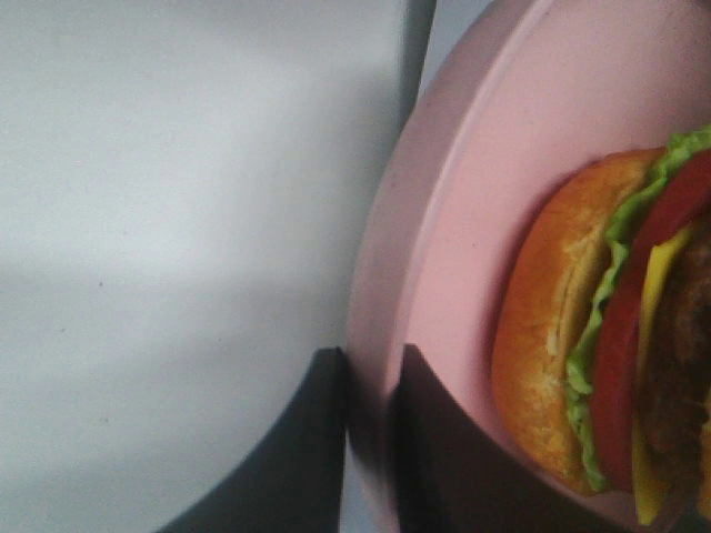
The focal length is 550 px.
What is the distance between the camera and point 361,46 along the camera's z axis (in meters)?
0.215

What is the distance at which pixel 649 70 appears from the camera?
160 millimetres

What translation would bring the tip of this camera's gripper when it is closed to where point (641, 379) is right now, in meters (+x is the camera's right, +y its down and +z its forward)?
(0.071, 0.002, 0.020)

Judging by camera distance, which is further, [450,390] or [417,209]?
[450,390]

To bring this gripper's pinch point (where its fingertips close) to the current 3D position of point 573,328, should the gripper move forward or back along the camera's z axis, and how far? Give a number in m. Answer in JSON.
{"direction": "forward", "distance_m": 0.029}

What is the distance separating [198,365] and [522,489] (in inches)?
5.79

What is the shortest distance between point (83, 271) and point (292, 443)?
11.1 centimetres

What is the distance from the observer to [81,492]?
0.176 m

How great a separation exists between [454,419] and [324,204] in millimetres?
138

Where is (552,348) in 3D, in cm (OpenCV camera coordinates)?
(5.3, 2.7, 15.0)

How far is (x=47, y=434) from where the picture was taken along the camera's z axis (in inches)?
6.54

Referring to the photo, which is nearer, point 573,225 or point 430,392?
point 430,392

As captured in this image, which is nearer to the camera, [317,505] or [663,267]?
[317,505]

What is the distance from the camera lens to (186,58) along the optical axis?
0.173 m

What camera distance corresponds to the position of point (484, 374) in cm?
16.1

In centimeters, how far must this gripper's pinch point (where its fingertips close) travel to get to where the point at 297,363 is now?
10.5

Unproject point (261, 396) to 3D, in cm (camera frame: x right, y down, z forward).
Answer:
(-3.6, 5.8, 21.3)

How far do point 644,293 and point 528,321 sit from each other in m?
0.030

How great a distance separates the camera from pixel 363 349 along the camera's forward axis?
105 millimetres

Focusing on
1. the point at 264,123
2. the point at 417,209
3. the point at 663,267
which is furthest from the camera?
the point at 264,123

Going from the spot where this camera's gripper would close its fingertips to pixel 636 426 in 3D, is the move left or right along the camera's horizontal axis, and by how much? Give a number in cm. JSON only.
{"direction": "right", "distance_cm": 7.0}

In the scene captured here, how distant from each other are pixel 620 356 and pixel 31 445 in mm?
165

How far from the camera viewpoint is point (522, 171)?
15.1 cm

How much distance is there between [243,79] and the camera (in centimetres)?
18.6

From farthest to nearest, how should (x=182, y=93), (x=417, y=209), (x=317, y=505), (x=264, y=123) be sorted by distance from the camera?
(x=264, y=123) > (x=182, y=93) > (x=417, y=209) > (x=317, y=505)

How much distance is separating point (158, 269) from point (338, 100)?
91mm

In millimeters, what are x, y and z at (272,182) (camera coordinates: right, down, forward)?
(-30, -23, 200)
